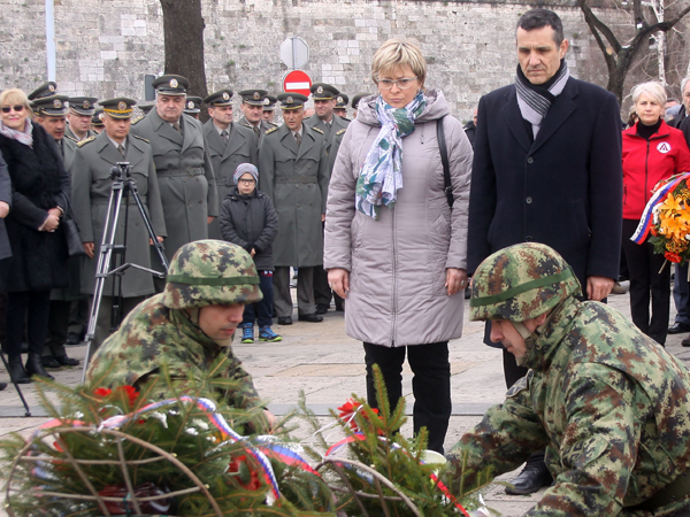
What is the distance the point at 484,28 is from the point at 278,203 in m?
23.1

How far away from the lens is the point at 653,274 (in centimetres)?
732

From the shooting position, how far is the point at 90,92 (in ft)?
85.2

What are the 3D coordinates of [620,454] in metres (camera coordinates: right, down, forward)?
(0.78, 0.56, 2.78)

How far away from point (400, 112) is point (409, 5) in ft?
89.1

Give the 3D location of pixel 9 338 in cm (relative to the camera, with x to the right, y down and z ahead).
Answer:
(-251, 60, 716)

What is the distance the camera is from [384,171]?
448cm

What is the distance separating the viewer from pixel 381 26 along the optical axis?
30.2 m

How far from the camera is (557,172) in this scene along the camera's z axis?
4341 millimetres

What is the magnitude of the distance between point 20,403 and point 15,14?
71.1 feet

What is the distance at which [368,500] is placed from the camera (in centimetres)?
293

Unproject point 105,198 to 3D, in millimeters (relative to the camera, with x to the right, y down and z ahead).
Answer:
(-1960, -494, 7836)

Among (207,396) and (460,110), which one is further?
(460,110)

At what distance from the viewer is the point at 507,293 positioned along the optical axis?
3021 mm

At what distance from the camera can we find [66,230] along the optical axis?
754 cm

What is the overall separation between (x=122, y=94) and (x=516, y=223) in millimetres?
23416

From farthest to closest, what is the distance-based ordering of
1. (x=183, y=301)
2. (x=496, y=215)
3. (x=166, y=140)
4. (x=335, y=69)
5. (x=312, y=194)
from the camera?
(x=335, y=69) → (x=312, y=194) → (x=166, y=140) → (x=496, y=215) → (x=183, y=301)

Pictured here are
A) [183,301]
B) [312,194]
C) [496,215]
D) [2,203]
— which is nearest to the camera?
[183,301]

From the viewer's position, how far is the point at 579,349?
2.98 m

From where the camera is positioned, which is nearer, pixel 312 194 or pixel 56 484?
pixel 56 484

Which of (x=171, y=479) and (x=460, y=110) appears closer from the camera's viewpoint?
(x=171, y=479)

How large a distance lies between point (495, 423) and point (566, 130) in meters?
1.57

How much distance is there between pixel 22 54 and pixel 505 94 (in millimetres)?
23803
